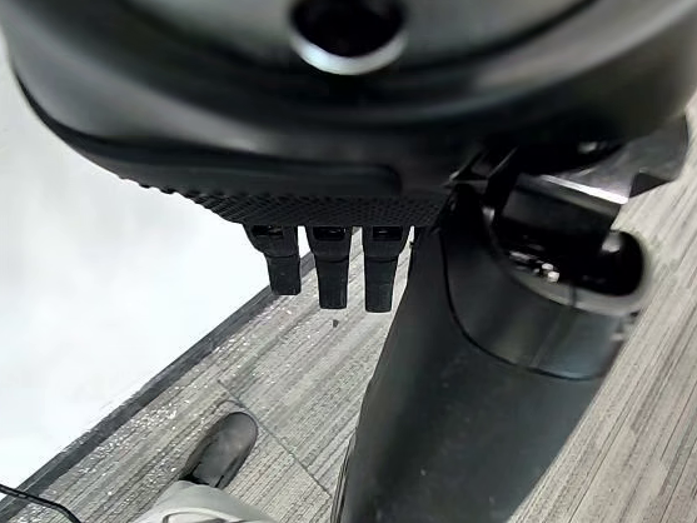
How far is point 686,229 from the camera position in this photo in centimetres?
99.7

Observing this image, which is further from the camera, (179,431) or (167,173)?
(179,431)

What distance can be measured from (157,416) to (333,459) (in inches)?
10.55

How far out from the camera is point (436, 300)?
0.06 m

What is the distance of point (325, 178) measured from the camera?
56mm

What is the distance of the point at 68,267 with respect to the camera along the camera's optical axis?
436 millimetres

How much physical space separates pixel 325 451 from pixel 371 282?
0.51 metres

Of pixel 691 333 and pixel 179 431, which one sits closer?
pixel 179 431

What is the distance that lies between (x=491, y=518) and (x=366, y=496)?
27 millimetres

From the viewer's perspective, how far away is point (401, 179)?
5.6 centimetres

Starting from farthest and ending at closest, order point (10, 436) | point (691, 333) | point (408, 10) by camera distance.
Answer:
point (691, 333)
point (10, 436)
point (408, 10)

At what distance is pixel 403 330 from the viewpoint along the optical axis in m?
0.07

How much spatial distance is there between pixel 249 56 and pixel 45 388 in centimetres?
58.9

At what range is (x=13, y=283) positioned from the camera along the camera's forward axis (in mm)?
406

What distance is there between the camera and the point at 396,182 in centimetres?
5.7

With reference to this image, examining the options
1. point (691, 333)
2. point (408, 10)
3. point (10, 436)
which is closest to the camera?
point (408, 10)

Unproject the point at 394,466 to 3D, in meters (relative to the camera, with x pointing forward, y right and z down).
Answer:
(0.073, 0.009, 0.041)

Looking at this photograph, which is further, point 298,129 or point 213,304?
point 213,304

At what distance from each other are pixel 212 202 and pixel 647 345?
1047mm

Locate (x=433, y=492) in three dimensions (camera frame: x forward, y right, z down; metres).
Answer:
(0.070, 0.017, 0.045)

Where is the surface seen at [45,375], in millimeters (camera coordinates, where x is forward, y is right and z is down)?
(469, -365, 139)

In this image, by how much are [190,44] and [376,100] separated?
0.070 feet

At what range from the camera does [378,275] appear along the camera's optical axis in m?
0.15
